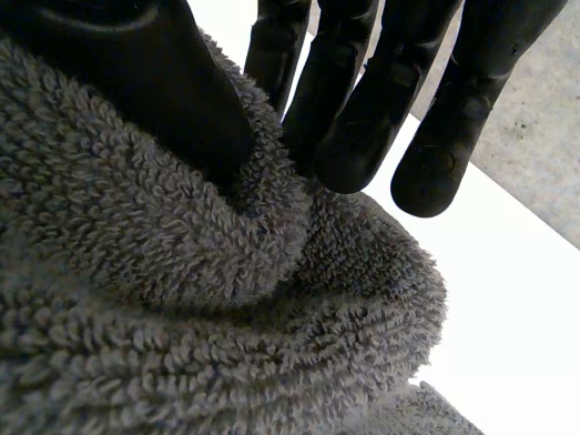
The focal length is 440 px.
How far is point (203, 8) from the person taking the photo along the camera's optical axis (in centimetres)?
49.1

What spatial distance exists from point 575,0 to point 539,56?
0.068 m

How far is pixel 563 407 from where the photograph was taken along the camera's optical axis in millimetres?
337

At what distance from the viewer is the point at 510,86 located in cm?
56.8

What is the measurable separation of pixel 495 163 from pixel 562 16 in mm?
192

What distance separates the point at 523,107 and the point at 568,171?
99 mm

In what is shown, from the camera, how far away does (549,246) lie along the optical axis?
0.512 meters

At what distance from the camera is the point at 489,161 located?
602 millimetres

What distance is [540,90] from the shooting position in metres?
0.550

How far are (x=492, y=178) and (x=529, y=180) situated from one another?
1.79 inches

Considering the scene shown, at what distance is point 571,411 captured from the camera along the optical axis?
338 mm

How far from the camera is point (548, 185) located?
568 millimetres

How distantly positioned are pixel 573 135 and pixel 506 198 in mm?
110

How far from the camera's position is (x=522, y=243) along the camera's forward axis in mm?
482

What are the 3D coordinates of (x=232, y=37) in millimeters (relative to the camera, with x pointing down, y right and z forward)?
(-195, -62, 469)

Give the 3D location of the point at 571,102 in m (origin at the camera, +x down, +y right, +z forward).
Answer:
(-0.142, 0.348, 0.535)

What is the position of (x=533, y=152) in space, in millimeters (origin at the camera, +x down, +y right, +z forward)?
(-85, 320, 570)
